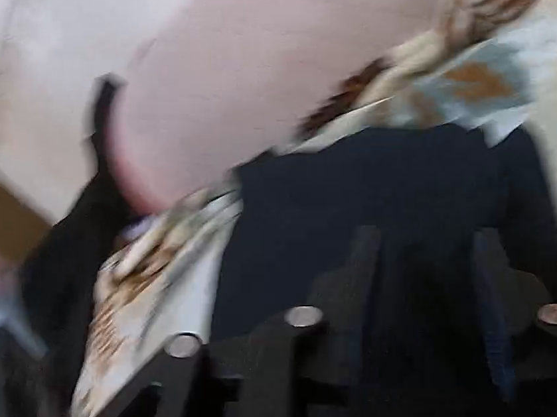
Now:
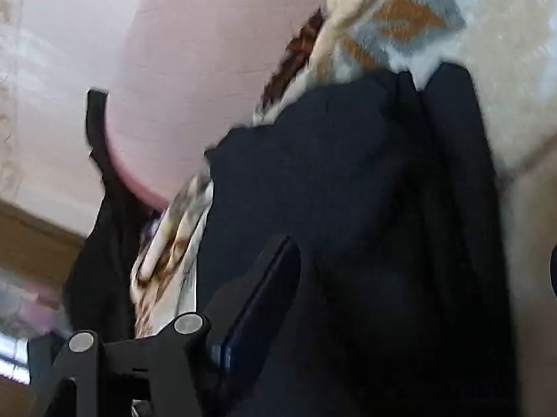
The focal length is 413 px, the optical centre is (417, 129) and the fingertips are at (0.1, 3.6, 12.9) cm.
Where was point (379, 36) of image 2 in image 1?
[447, 94]
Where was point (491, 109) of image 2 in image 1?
[556, 173]
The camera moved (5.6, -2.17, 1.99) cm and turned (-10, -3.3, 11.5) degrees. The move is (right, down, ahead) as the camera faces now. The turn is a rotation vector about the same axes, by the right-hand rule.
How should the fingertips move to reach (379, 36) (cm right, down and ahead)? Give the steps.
Same point in image 1: (447, 94)
Lens distortion: small
Without the rotation = (447, 94) rotated by (10, 3.3, -11.5) degrees = (457, 12)
Parallax in x = 457 - 379 = 78 px
Pixels from centre = 457 - 417 = 40 px
Depth = (focal length * move right - pixels from centre * move ahead) / parallax = (413 * 5.6 - 40 * 1.99) / 78 = (2312.8 - 79.6) / 78 = 2233.2 / 78 = 28.6 cm
Right of the camera = (x - centre x) * depth / focal length = (379 - 417) * 28.6 / 413 = -2.6 cm
Down from the camera = (y - centre y) * depth / focal length = (36 - 129) * 28.6 / 413 = -6.4 cm
From the fingertips = (right, down, depth) - fingertips = (-2.6, -6.4, 28.6) - (0.1, 3.6, 12.9) = (-2.7, -10.0, 15.7) cm
Between the fingers? no
